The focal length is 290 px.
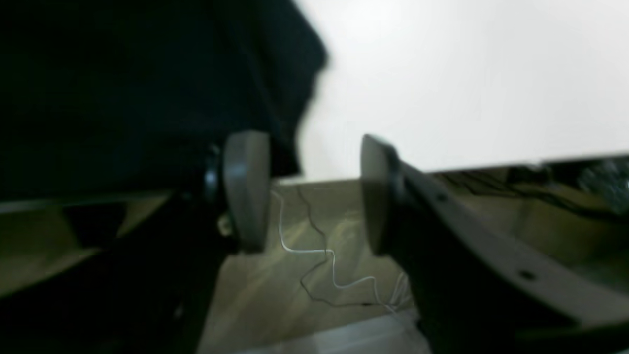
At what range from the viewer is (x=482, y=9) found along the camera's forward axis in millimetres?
147

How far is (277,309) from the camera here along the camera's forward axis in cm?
122.9

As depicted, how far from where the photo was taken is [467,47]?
154 millimetres

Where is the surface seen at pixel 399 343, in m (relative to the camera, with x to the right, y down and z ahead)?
(0.409, 0.796, 1.372)

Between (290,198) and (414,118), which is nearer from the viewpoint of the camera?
(414,118)

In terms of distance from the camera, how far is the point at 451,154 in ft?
0.577

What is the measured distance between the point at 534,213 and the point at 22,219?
6.700 feet

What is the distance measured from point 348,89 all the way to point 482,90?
8.0cm

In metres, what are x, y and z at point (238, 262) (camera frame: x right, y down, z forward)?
(-0.283, 0.318, 1.066)

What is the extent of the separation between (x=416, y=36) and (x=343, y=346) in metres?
1.470

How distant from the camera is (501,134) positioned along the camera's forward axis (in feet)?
0.587

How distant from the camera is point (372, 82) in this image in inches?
6.04

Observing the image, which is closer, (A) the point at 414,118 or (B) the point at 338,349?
(A) the point at 414,118

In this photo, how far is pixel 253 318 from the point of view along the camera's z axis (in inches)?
47.49

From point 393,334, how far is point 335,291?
1.319 feet

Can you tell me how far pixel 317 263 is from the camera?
3.910 ft

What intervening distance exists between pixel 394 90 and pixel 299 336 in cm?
143.2

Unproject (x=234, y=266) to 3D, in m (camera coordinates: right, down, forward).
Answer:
(-0.295, 0.334, 1.067)

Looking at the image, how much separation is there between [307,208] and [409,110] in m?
0.918

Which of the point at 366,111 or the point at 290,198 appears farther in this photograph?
the point at 290,198

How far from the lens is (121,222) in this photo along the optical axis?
843mm
